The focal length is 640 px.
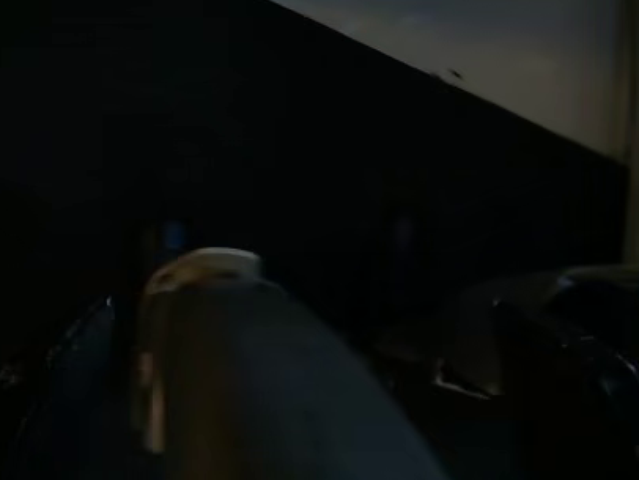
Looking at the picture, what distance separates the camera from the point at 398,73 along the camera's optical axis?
706 millimetres

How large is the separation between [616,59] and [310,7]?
40.0 cm

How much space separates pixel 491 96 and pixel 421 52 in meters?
0.106

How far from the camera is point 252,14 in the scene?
24.74 inches

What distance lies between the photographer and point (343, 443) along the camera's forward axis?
144 millimetres

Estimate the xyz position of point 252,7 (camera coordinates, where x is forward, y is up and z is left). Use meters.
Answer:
(0.627, 0.229, 0.066)

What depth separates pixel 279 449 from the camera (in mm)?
143

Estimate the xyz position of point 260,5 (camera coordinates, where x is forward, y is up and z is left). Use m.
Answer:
(0.630, 0.232, 0.059)

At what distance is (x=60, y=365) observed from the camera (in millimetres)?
82

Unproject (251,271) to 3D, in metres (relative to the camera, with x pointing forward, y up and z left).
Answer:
(0.408, -0.020, 0.044)

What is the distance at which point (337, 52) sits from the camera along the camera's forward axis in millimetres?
670

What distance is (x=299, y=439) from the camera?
147 millimetres

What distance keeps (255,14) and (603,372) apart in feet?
1.983

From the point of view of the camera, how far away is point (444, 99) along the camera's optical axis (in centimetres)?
73.7

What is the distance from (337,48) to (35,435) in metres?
0.639

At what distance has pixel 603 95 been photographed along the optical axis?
813mm
